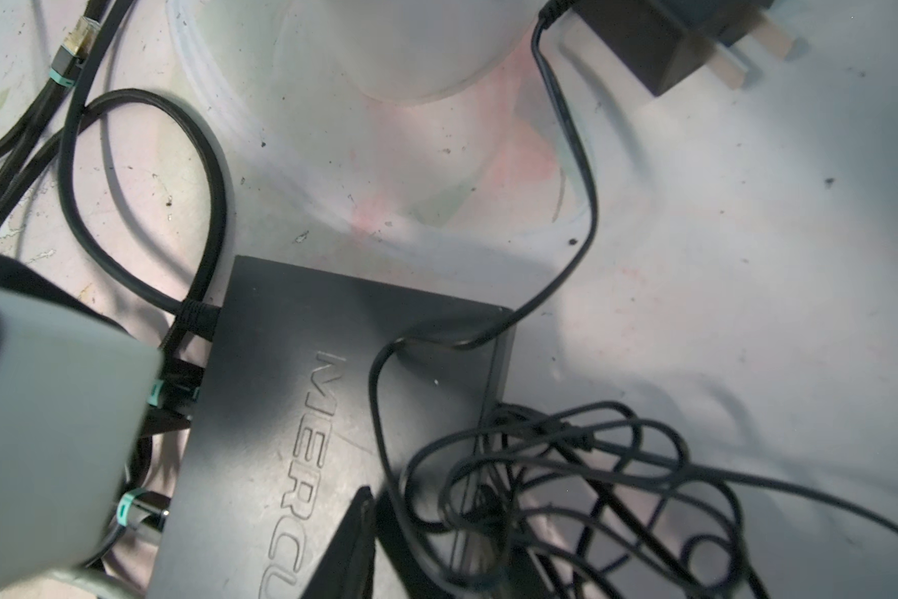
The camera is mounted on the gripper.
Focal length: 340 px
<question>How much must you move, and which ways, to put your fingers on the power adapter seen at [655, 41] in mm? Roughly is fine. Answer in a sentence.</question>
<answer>Relative to the gripper's fingertips, the power adapter seen at [655, 41] is positioned 72 millimetres to the right, 108 millimetres up and 61 millimetres forward.</answer>
